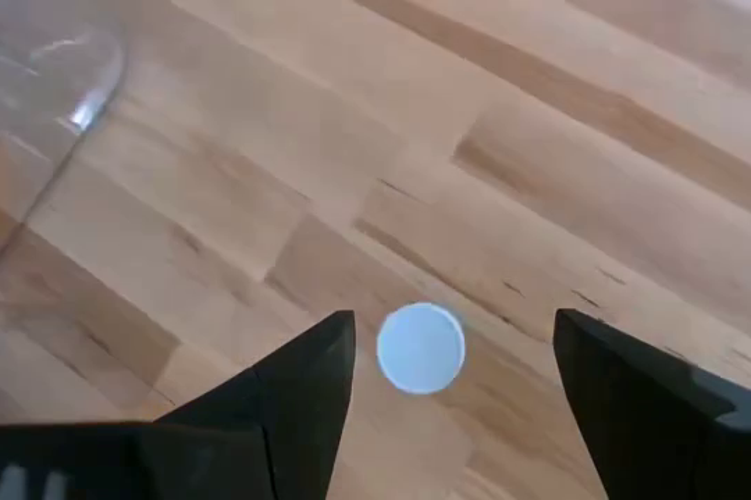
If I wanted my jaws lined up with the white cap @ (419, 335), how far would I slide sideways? left 1 centimetre
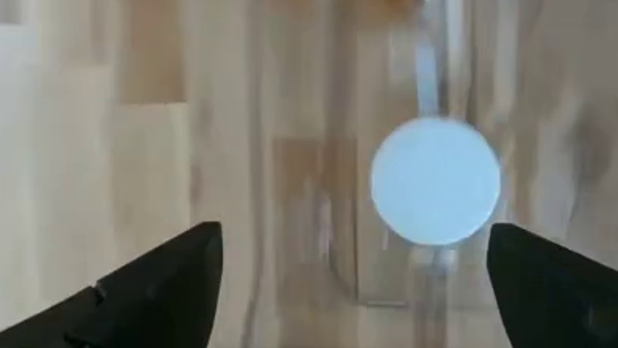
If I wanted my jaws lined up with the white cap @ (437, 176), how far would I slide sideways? right 3 centimetres
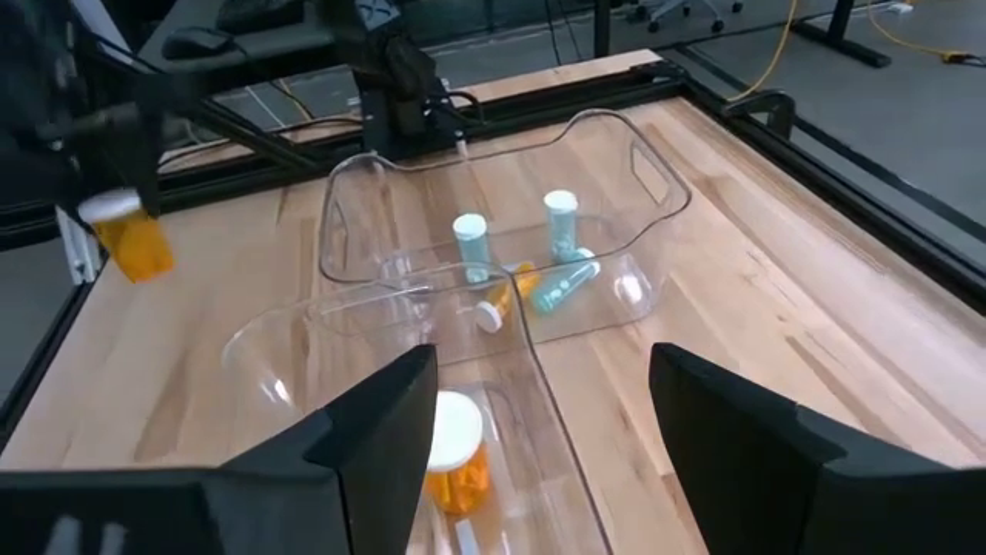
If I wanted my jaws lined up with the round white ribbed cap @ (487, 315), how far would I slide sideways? left 2 centimetres
